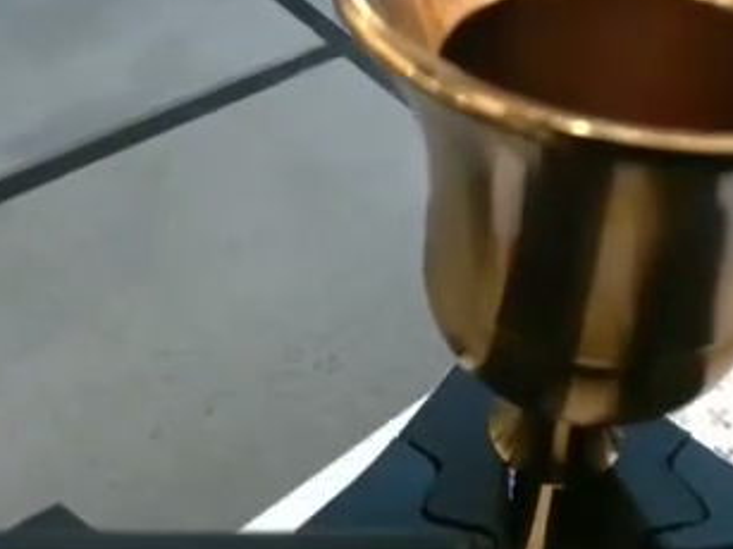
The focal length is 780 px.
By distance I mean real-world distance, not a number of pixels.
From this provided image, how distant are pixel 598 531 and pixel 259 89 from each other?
6.148 feet

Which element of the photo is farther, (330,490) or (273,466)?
(273,466)

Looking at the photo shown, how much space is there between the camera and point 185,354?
4.538 feet

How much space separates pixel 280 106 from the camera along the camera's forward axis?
1.829 metres

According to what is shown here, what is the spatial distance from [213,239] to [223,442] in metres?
0.445

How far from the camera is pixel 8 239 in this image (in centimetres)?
157.1

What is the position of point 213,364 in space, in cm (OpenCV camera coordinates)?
(-25.7, 15.2, 136.9)

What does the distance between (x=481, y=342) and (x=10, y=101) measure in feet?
6.598

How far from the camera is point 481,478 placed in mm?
66

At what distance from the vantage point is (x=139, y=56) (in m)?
1.964

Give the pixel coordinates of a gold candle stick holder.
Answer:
(662, 122)

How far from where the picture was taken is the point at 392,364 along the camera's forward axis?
1349 millimetres

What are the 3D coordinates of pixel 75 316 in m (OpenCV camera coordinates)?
(-0.516, 0.073, 1.451)

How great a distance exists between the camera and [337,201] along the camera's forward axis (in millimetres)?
1616

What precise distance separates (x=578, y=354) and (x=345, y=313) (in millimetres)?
1368

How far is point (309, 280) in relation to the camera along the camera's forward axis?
4.858 ft

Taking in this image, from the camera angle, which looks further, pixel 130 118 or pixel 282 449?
pixel 130 118
